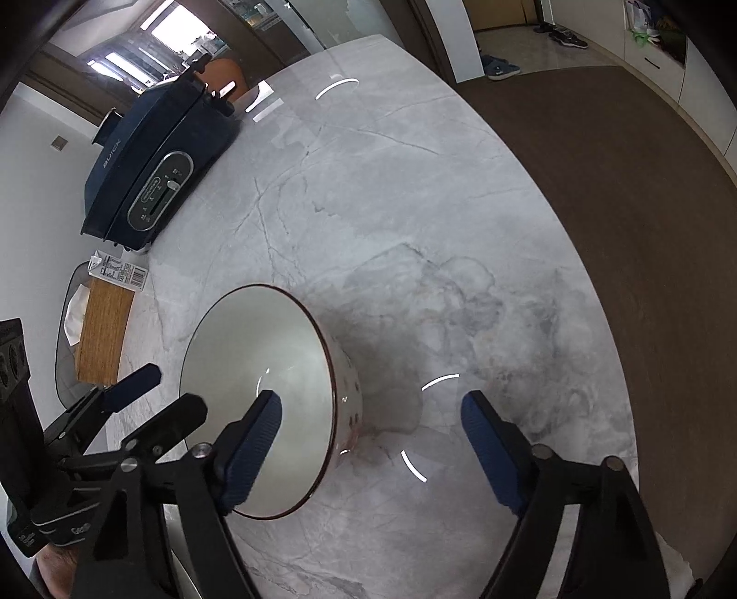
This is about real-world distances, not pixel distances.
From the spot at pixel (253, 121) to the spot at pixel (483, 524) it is 53 cm.
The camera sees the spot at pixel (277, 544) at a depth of 15 cm.
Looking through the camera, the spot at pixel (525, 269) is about 13 cm away.
